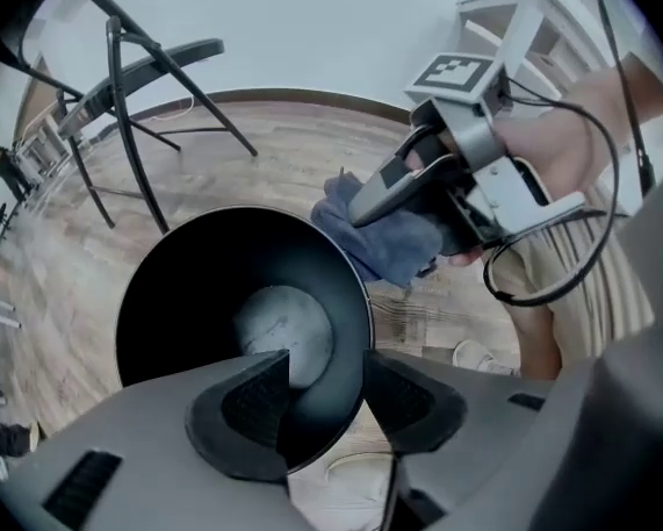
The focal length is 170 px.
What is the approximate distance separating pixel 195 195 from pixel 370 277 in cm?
61.3

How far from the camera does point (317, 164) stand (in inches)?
22.64

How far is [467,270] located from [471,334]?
192mm

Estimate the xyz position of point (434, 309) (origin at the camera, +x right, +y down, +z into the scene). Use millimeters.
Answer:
(260, 111, 400)

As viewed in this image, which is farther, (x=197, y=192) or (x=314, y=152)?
(x=314, y=152)

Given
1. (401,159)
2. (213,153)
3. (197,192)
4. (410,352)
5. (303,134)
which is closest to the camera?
(401,159)

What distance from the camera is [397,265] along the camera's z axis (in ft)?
0.486

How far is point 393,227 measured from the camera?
0.149 meters

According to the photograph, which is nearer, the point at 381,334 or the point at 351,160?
the point at 381,334

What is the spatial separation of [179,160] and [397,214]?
0.904 metres

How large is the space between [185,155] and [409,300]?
1.018 metres

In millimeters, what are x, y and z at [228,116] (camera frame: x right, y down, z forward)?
(-576, -844, 722)

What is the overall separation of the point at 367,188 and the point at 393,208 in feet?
0.095

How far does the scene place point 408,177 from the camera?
11.8 centimetres

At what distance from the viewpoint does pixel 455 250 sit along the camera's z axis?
141mm

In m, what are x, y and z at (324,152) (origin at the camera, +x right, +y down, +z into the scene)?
(-0.025, -0.438, 0.612)

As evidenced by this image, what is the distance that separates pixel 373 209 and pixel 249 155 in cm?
66.4

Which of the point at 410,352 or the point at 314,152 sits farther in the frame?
the point at 314,152

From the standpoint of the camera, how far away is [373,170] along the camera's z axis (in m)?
0.598

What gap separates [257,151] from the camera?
1.857 ft

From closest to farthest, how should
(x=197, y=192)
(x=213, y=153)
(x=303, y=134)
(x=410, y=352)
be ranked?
1. (x=410, y=352)
2. (x=197, y=192)
3. (x=213, y=153)
4. (x=303, y=134)

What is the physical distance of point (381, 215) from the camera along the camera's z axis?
0.155 m

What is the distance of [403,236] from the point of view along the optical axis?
5.60 inches
